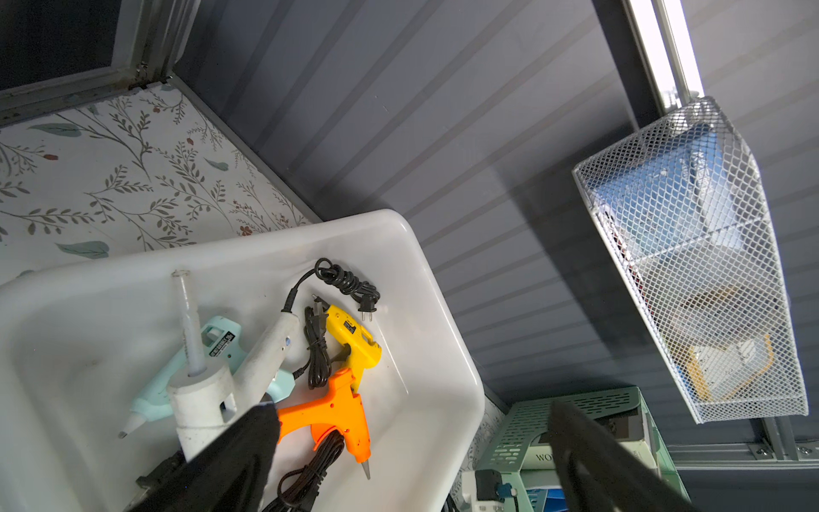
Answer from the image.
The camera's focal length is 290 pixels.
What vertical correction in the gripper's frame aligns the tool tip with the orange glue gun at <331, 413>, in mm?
216 mm down
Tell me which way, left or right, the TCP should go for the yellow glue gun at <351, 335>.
left
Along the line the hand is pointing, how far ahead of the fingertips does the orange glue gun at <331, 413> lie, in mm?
159 mm
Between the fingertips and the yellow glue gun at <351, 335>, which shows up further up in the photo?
the yellow glue gun at <351, 335>
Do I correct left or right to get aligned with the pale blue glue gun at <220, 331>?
left
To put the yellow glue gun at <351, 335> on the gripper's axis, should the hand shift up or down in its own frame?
down
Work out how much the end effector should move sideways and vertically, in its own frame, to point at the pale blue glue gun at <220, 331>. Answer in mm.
194 mm to the left and 111 mm down
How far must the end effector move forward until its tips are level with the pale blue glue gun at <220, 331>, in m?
0.168 m
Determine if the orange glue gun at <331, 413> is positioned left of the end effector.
yes
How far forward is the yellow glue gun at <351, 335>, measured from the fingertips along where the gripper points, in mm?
255 mm
